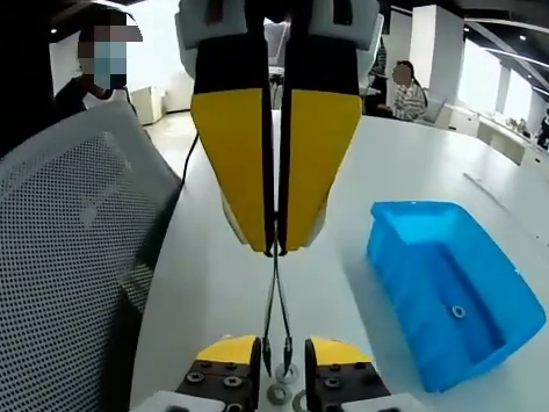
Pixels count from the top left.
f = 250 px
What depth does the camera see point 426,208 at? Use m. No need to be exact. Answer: 0.21 metres.
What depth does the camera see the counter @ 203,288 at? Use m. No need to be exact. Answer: 0.19 metres.
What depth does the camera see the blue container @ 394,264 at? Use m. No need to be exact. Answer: 0.17 metres.
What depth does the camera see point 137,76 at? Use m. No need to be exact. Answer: 3.57 metres.
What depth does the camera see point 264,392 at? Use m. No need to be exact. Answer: 0.12 metres.
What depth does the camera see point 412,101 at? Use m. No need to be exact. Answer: 1.87 metres.
